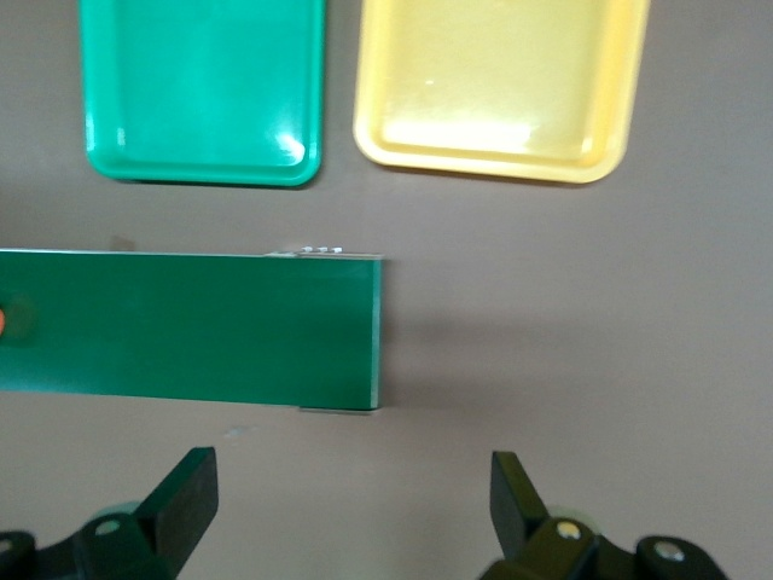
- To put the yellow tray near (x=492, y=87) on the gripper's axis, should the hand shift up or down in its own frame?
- up
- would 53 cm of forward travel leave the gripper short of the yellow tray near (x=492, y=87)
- no
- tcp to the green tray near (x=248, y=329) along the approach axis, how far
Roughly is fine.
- 30 cm
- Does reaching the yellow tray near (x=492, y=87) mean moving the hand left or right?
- right
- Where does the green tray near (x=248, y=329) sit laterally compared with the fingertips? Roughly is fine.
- left 13 cm
